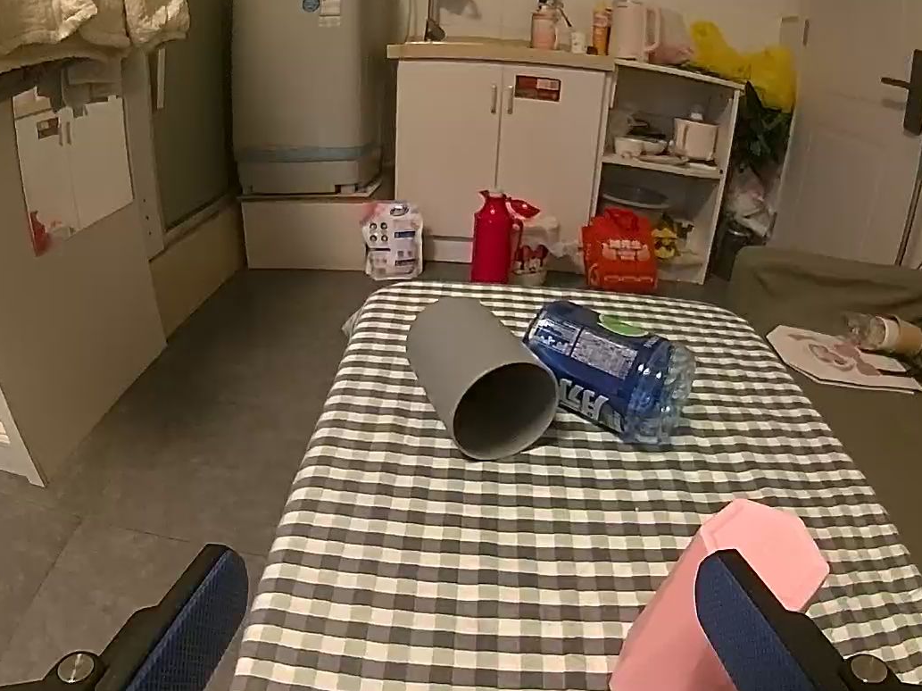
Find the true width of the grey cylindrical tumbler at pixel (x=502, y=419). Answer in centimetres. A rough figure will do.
I'd put it at 7 cm.
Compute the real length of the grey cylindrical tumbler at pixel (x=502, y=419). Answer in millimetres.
I'd say 111 mm.
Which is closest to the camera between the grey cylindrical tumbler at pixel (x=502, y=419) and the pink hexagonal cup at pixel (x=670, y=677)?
It's the pink hexagonal cup.
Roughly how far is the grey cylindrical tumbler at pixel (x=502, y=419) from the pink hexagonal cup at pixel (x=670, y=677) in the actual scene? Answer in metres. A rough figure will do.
~0.21 m
